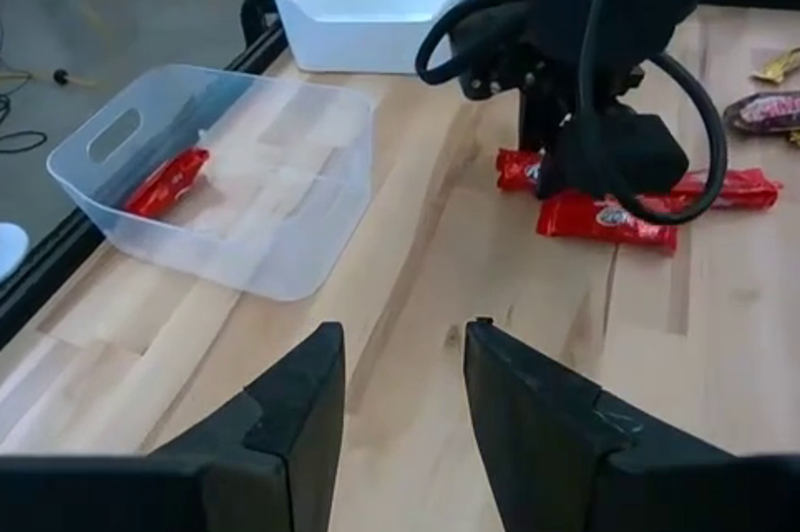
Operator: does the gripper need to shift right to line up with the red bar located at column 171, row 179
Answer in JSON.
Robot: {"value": false}
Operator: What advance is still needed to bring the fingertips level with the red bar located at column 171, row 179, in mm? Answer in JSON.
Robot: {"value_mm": 317}
